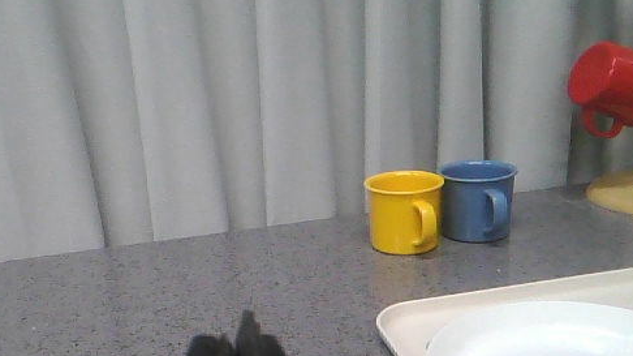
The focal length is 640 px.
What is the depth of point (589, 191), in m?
0.773
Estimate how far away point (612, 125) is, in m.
0.694
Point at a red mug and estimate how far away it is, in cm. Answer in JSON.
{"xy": [610, 81], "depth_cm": 64.5}
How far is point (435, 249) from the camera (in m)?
0.657
